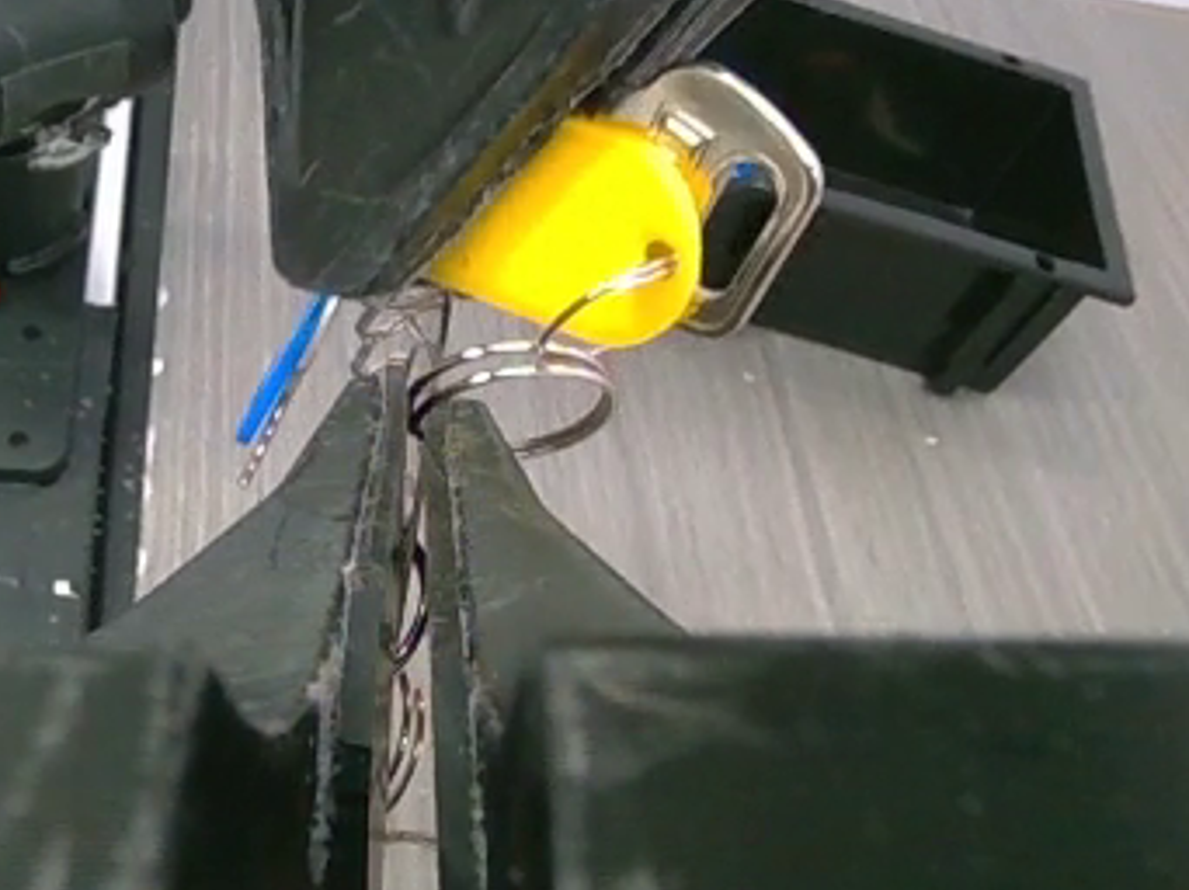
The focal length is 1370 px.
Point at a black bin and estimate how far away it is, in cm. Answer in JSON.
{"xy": [961, 234], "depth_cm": 46.5}
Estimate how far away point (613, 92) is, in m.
0.13
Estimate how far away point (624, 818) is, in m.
0.04
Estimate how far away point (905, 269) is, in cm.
47.9
